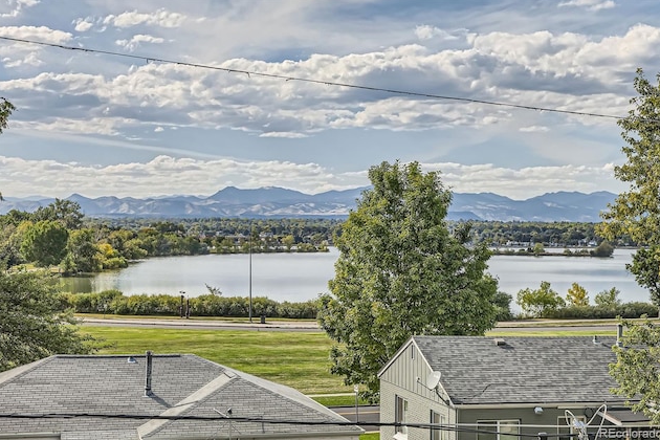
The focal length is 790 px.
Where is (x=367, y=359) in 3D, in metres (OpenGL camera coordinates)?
(1.53, -5.75, -32.32)

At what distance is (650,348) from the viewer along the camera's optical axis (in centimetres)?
1862

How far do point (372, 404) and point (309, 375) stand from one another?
14972mm

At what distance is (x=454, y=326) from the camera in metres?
31.5

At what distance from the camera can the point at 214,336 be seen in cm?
6348

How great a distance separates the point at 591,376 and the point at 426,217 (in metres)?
11.3

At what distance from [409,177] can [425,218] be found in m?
2.29

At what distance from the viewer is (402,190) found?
3362cm

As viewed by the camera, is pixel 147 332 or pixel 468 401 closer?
pixel 468 401

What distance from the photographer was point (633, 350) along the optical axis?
61.9 ft

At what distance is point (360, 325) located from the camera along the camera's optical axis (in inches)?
1266

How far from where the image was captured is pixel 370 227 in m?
32.0

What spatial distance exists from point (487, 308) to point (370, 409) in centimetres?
749

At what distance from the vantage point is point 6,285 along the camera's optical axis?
29.9 metres

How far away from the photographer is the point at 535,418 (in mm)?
21102

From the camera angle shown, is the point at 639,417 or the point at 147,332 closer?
the point at 639,417

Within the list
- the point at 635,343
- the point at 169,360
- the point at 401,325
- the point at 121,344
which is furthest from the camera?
the point at 121,344

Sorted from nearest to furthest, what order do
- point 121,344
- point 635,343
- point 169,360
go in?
point 635,343, point 169,360, point 121,344

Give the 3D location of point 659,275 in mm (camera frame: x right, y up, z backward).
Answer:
(8121, -1356, -19355)

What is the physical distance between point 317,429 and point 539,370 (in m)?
7.78

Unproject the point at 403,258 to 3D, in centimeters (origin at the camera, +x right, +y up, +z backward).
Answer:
(299, -155, -3185)

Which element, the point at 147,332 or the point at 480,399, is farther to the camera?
the point at 147,332

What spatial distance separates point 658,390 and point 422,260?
566 inches
